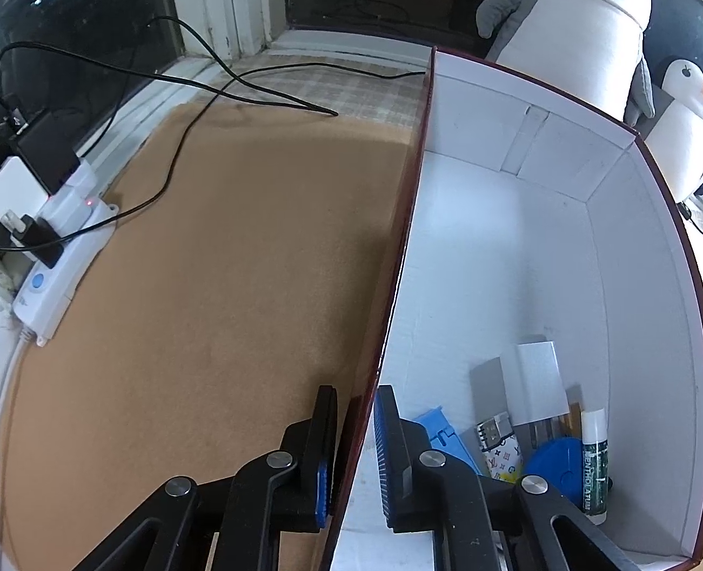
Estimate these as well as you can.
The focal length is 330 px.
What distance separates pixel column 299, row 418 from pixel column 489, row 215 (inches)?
about 8.1 in

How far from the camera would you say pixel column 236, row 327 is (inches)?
about 7.8 in

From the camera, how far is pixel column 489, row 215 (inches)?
about 9.8 in

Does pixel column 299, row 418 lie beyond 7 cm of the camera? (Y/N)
Y

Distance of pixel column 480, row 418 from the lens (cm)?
about 17.5 cm

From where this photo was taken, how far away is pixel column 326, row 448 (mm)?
about 84 mm

